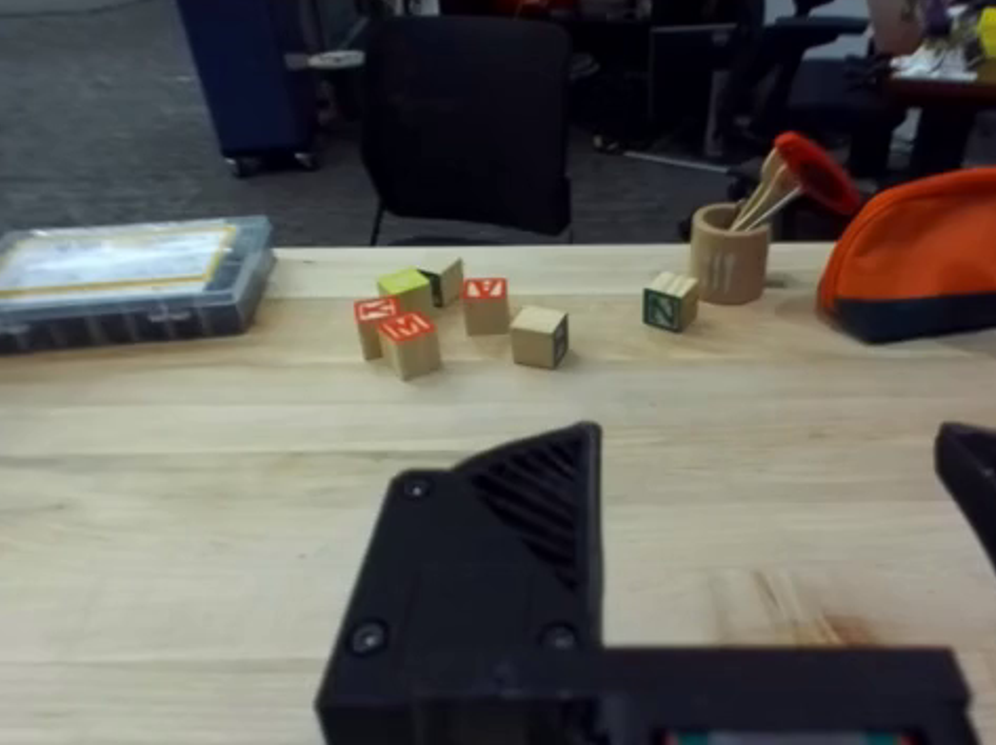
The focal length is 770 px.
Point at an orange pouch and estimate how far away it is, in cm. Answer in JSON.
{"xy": [980, 245], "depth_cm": 53.4}
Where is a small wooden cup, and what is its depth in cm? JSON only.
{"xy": [733, 253], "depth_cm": 55.9}
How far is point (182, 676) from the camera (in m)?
0.329
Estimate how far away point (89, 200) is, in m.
3.021
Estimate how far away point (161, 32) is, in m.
5.360
